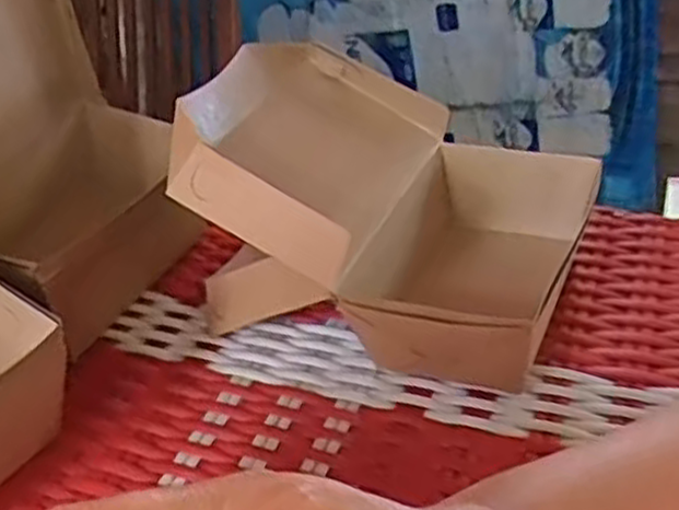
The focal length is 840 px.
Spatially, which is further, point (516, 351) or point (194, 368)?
point (194, 368)

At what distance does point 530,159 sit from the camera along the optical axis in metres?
0.452

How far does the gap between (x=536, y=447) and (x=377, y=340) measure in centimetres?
8.4

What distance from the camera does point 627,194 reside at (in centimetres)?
183.5

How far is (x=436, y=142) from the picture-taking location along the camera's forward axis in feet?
1.536

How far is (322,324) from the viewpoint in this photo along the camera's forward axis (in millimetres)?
441

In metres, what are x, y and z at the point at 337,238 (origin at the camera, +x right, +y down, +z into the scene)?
(-0.001, -0.007, 0.368)

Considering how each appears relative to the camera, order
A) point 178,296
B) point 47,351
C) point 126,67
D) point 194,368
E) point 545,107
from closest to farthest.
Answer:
point 47,351
point 194,368
point 178,296
point 126,67
point 545,107

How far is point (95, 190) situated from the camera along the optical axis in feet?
1.649

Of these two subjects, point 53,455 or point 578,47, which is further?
point 578,47

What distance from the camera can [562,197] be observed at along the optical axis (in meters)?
0.463

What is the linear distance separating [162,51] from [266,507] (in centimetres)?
110.4

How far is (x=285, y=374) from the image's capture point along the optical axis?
1.363 feet

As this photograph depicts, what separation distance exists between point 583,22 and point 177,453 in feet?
5.053

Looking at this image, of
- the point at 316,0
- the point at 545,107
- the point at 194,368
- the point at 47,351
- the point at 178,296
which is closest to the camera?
the point at 47,351

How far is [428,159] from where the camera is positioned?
470 mm

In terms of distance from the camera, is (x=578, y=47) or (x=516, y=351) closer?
(x=516, y=351)

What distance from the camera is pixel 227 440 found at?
15.12 inches

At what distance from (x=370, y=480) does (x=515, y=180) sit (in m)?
0.193

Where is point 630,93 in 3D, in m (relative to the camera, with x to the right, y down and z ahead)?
(0.598, -0.332, 1.718)

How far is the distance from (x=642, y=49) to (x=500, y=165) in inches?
53.35

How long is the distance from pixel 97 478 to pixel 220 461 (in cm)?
5.4

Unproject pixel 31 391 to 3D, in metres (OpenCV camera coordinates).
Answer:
(-0.129, 0.057, 0.352)
